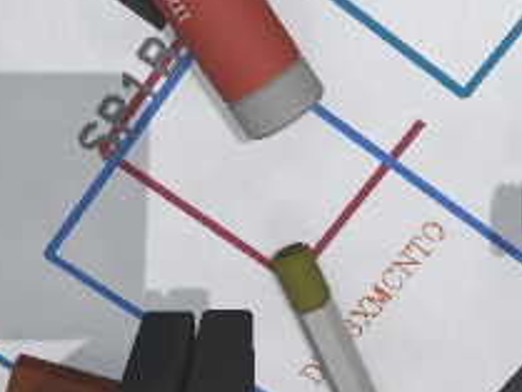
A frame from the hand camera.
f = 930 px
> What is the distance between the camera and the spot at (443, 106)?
around 7.3 inches
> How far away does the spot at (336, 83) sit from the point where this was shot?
around 7.3 inches
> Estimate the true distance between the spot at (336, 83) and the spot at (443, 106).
around 0.9 inches
